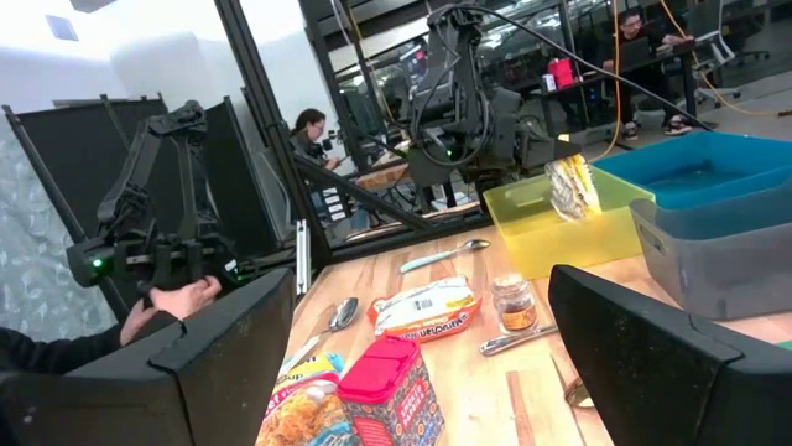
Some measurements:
How big is the spice jar located at (512, 297) along its longest side?
About 2 in.
What's the camera depth reading for the yellow tub?
I'd estimate 20 in.
the spice jar located at (512, 297) or the red-lidded spice container located at (386, 392) nearer to camera
It looks like the red-lidded spice container is nearer.
For a 3 in opening, is the spice jar located at (512, 297) narrow enough?
Yes
